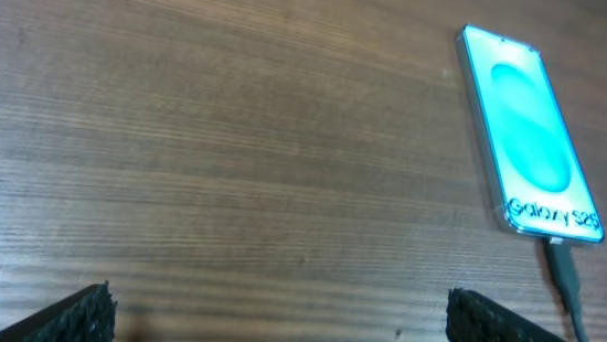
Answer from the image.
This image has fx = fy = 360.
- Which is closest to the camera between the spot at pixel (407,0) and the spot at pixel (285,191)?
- the spot at pixel (285,191)
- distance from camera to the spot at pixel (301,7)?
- 20.7 cm
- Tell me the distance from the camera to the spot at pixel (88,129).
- 13.0 cm
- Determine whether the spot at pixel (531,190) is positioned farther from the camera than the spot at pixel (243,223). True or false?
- true
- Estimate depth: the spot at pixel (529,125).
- 22.7 cm
